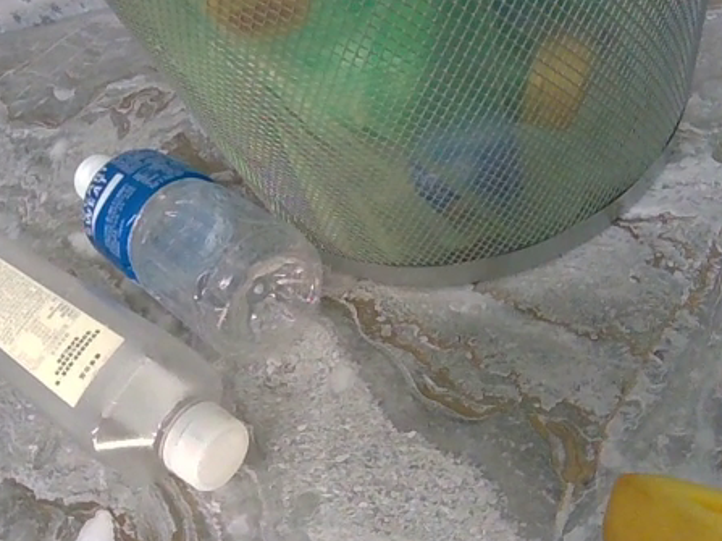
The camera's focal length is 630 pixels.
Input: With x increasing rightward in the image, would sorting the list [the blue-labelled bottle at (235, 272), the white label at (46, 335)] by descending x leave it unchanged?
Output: Yes
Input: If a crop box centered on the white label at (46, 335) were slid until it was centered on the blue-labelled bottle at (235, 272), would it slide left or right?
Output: Right
